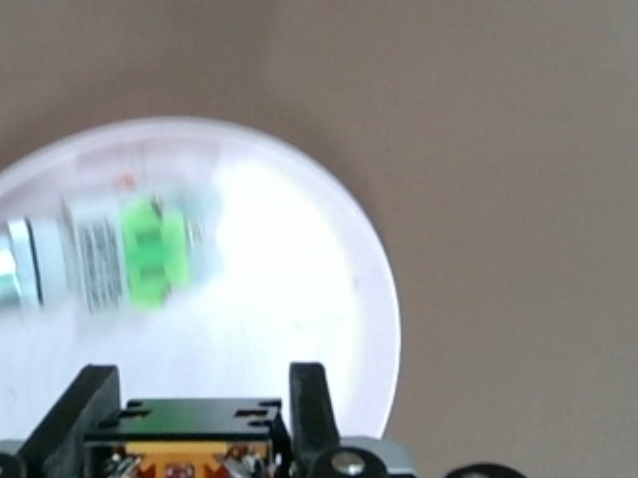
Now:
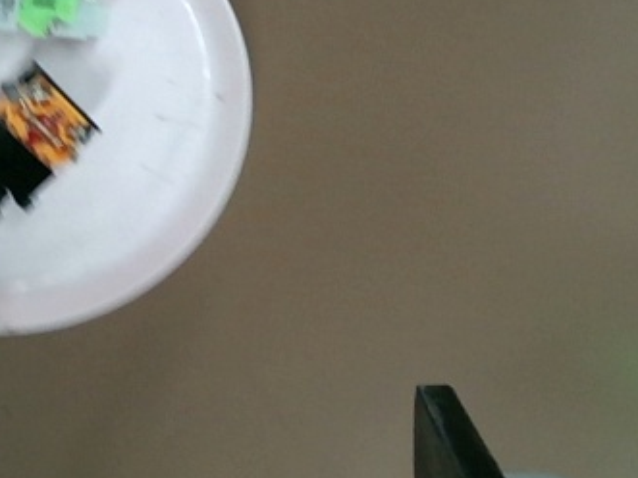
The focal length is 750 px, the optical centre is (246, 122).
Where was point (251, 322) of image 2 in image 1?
out of view
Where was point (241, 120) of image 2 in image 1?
[389, 303]
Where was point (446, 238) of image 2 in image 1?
[632, 336]
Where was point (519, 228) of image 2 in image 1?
out of view
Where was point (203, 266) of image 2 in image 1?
hidden
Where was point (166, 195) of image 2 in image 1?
hidden
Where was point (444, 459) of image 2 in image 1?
on the gripper
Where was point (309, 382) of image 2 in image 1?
out of view
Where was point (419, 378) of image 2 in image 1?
out of view
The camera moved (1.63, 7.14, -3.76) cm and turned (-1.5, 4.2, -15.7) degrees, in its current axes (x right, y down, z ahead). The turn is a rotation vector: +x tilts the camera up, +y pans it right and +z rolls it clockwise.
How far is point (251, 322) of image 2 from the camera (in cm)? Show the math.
In image 1: out of view, so can't triangulate
Depth ≈ 37.2 cm
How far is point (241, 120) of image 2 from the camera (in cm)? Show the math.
In image 1: (389, 303)
Lens distortion: small
Without the rotation = (389, 303) rotated by (1.5, -4.2, 15.7) degrees = (282, 305)
Shift in y = 305 − 120 = 185 px
Pixels from centre = 305 − 122 = 183 px
Depth = (focal length × move down − pixels from centre × move ahead) ÷ shift = (750 × 7.14 − 183 × (-3.76)) ÷ 185 = (5355 − (-688.08)) ÷ 185 = 6043.08 ÷ 185 = 32.7 cm
